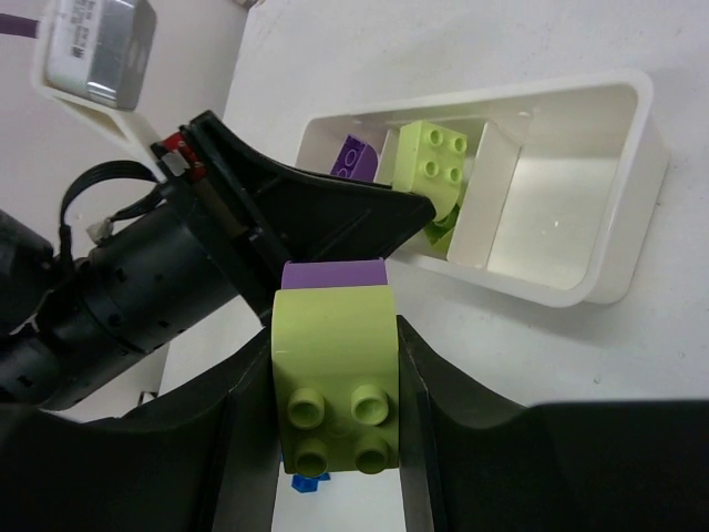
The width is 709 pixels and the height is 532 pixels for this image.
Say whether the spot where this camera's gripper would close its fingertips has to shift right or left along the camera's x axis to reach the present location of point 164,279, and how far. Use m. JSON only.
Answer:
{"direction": "left", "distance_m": 0.076}

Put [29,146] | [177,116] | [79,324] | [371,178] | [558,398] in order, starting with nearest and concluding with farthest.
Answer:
1. [79,324]
2. [558,398]
3. [371,178]
4. [29,146]
5. [177,116]

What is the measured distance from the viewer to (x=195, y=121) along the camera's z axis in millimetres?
167

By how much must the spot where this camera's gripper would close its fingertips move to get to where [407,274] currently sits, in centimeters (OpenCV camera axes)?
(4.3, -1.5, 17.8)

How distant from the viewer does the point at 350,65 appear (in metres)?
0.450

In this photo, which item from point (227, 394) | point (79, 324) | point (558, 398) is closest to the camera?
point (227, 394)

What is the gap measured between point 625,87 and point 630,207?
0.048m

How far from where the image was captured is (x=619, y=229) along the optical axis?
17.4cm

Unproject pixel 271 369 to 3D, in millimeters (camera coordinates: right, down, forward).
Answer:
(-21, 25, 108)

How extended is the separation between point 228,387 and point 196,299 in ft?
0.378

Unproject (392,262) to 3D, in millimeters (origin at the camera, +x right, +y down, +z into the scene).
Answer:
(28, -6, 342)

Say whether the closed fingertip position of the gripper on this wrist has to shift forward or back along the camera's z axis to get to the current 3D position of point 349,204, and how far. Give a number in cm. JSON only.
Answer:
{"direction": "forward", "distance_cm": 5.6}

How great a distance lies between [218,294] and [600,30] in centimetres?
25.4

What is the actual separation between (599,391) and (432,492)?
7.27 inches

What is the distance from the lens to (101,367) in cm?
19.2

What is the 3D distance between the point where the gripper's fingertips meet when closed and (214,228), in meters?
0.068

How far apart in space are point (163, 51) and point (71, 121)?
19.5 cm

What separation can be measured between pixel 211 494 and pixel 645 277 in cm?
21.4

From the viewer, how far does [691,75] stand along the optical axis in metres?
0.207

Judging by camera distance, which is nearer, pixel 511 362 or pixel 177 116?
pixel 511 362

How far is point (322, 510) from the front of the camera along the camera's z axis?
35.0cm

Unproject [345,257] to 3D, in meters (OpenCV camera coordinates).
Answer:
(-0.005, -0.006, 0.211)

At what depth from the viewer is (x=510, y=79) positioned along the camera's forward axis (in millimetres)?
289

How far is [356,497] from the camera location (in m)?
0.324

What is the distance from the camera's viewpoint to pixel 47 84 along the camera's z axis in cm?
15.2

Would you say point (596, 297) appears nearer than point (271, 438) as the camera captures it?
No

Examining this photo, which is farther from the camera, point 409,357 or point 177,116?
point 177,116
